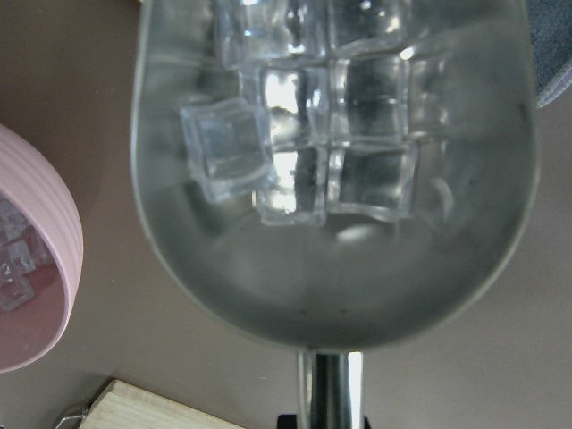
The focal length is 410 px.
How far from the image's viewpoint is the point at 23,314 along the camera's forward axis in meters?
0.314

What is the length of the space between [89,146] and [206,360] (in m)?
0.247

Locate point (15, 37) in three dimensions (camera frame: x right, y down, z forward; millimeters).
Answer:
(-172, -111, 260)

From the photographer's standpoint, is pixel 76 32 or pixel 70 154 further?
pixel 70 154

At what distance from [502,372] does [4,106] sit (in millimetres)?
518

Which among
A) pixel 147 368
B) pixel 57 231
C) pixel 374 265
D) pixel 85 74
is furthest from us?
pixel 147 368

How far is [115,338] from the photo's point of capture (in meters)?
0.411

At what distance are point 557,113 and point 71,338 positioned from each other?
1.524 ft

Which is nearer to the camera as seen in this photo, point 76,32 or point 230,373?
point 76,32

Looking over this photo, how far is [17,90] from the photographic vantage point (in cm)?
27.8

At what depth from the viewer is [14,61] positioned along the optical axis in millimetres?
268

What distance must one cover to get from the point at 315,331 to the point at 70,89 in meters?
0.243

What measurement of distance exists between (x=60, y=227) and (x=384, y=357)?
0.331 metres

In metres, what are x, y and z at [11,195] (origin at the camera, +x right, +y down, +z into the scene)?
(-0.145, -0.009, 0.216)

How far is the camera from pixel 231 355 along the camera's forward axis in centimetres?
42.6

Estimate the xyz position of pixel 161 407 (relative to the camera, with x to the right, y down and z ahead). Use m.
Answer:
(-0.137, 0.213, 0.451)

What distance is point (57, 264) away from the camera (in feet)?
0.795

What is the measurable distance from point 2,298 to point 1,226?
2.52 inches

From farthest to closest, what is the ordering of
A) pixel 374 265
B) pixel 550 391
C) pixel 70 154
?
pixel 550 391 → pixel 70 154 → pixel 374 265

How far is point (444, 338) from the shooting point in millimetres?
414

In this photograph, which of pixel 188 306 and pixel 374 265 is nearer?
pixel 374 265

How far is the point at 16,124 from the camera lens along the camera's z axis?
0.957 ft

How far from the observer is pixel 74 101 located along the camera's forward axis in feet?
0.929
